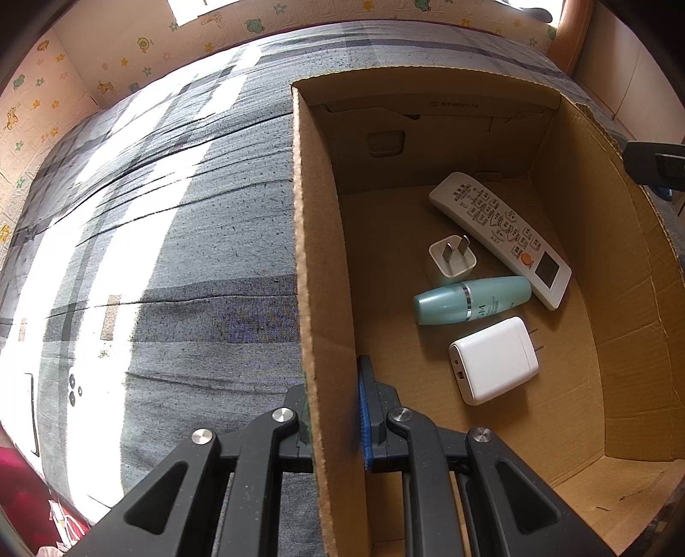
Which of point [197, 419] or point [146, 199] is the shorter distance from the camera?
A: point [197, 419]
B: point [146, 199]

A

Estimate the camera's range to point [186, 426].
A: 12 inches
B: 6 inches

B

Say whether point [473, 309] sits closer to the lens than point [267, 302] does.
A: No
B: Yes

B

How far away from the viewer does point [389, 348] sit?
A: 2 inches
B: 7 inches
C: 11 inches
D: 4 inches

B

